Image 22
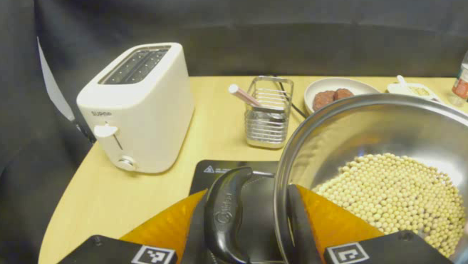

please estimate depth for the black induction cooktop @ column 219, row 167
About 35.5cm from the camera.

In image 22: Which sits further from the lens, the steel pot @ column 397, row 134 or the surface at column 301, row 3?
The surface at column 301, row 3, by depth.

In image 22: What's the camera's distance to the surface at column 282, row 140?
Roughly 43.7cm.

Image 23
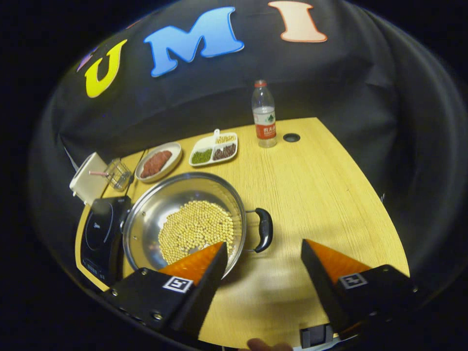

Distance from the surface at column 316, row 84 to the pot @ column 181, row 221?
I get 63.4cm.

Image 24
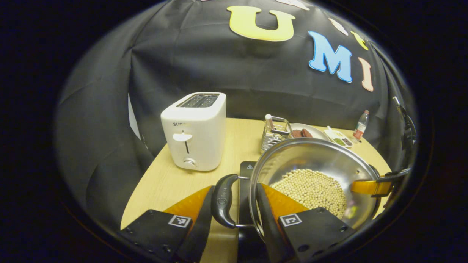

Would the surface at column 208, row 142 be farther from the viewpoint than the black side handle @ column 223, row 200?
yep

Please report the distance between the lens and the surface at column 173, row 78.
It's about 48.5cm away.

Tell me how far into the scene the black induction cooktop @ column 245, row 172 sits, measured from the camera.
Roughly 26.2cm.

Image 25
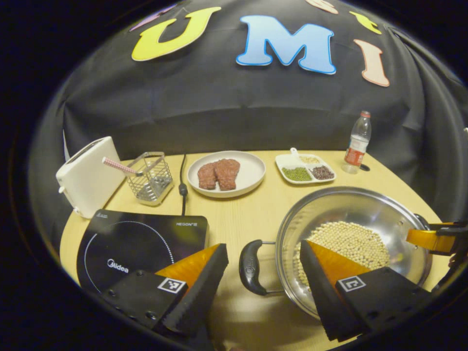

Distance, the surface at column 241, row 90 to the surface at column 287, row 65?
About 19.4cm, straight-line.

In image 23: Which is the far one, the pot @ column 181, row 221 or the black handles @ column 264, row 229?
The pot is further away.

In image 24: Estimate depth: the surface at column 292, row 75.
Somewhere near 48.8cm.

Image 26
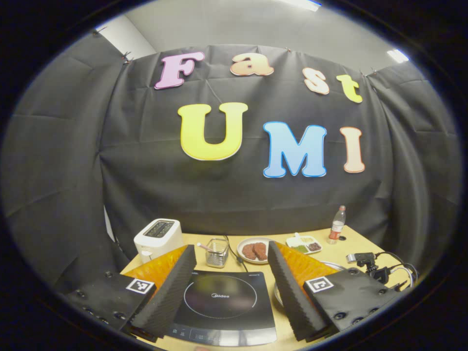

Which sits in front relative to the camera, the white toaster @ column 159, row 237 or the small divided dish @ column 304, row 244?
The closer one is the white toaster.

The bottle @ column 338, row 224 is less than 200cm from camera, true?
yep

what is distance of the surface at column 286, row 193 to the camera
About 81.5cm from the camera.

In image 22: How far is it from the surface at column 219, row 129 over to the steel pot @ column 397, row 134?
They're about 35.6cm apart.

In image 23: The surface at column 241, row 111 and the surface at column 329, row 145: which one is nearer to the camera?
The surface at column 329, row 145 is nearer.

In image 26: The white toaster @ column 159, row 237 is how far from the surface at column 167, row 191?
I get 34.8cm.

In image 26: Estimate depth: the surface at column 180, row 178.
It's about 78.6cm away.

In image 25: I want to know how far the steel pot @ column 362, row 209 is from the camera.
The camera is 22.1cm from the steel pot @ column 362, row 209.

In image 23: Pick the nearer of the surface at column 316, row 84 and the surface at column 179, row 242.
The surface at column 179, row 242, I think.

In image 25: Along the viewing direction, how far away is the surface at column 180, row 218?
25.8cm from the camera.

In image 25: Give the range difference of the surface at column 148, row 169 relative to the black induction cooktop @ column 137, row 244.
It's 12.0cm farther away.

